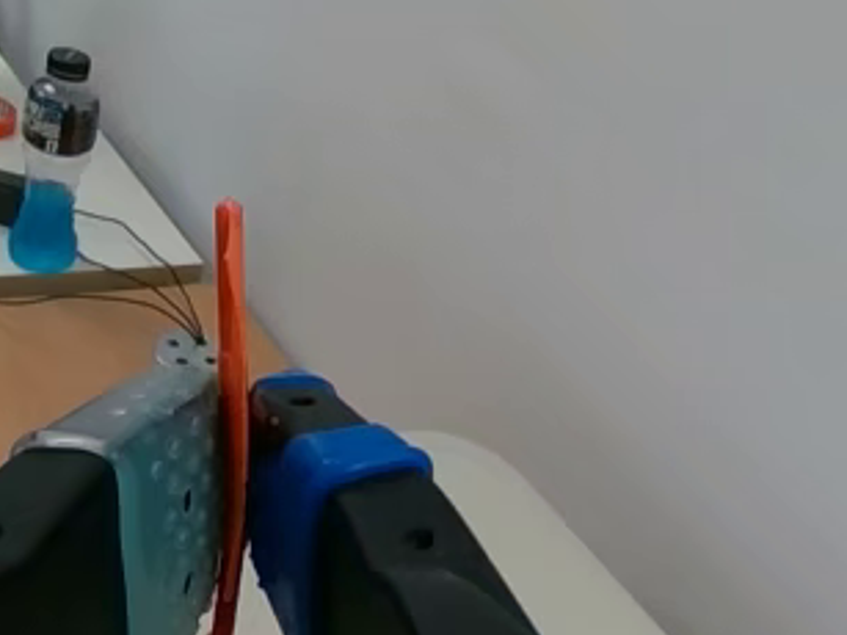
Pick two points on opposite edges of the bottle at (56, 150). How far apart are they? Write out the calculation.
True size ≈ 22.1 cm
Edges: (36, 271), (73, 51)
Apparent size = √((73 - 36)² + (271 - 51)²) = 223 px
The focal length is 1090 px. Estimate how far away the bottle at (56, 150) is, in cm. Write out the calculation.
Distance = focal length · true size / apparent size = 1090 · 22.1 / 223 = 108.0 cm
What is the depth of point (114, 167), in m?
1.279
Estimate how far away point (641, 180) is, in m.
0.734
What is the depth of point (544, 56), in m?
0.785
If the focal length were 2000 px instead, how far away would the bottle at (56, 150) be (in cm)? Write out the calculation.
Distance = focal length · true size / apparent size = 2000 · 22.1 / 223 = 198.2 cm
